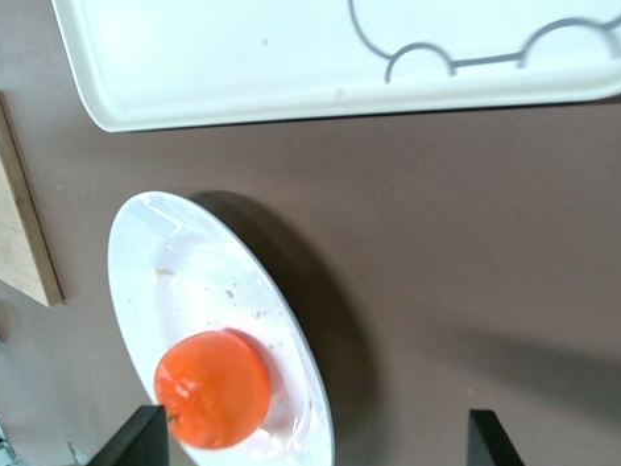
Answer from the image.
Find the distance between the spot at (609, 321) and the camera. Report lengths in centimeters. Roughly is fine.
Roughly 16 centimeters from the viewpoint.
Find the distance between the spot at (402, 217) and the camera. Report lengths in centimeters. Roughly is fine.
Roughly 21 centimeters from the viewpoint.
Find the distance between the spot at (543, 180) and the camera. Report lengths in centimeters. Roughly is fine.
Roughly 17 centimeters from the viewpoint.
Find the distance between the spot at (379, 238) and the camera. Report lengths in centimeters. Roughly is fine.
Roughly 23 centimeters from the viewpoint.
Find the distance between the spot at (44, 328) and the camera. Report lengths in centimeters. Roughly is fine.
Roughly 69 centimeters from the viewpoint.
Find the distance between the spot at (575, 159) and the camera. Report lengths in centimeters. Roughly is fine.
Roughly 16 centimeters from the viewpoint.
